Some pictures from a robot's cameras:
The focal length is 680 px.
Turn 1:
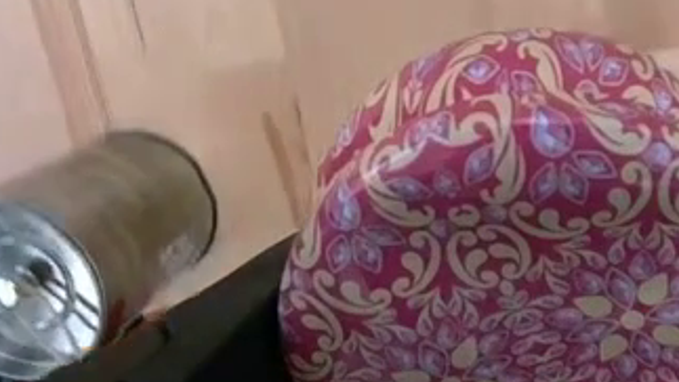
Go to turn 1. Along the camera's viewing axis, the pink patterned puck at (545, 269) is 0.072 meters out.
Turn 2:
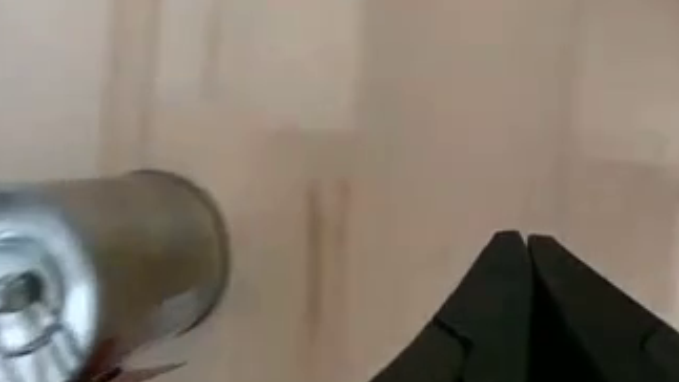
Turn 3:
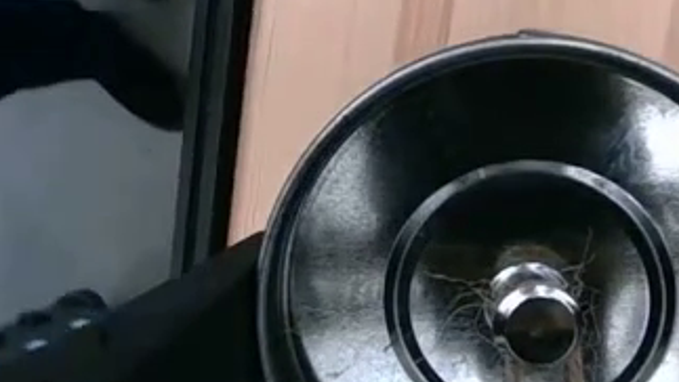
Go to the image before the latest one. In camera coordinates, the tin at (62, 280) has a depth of 0.243 meters.
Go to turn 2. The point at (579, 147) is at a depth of 0.273 meters.
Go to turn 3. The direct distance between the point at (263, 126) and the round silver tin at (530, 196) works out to 0.264 meters.
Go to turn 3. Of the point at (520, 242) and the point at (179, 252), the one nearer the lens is the point at (520, 242).
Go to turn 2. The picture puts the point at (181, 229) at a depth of 0.292 meters.
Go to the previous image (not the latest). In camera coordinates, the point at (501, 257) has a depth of 0.094 meters.
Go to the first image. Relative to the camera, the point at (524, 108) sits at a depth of 0.066 meters.
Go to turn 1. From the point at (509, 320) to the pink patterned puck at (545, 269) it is 0.008 meters.
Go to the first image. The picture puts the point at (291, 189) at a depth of 0.338 meters.
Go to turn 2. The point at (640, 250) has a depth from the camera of 0.268 meters.
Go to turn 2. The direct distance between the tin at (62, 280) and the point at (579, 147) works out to 0.195 meters.
